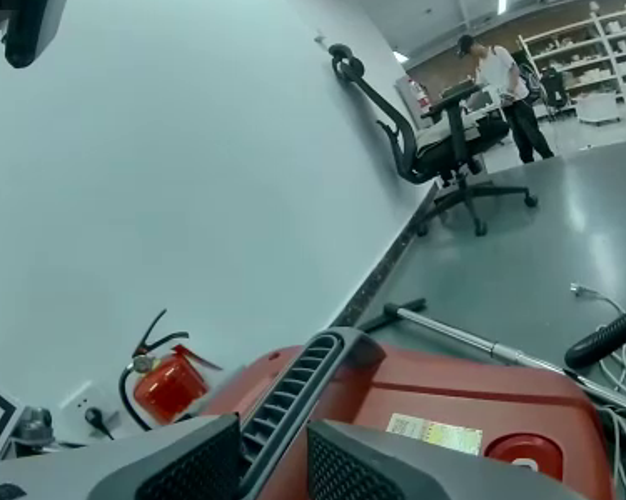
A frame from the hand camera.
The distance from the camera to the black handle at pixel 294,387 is 11.3 cm.
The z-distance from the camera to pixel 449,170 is 130.3 cm.
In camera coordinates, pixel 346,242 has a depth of 102.6 cm.
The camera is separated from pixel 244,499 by 6.7 cm.
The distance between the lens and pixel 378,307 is 99.2 cm.
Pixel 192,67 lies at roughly 68.5 cm from the camera.
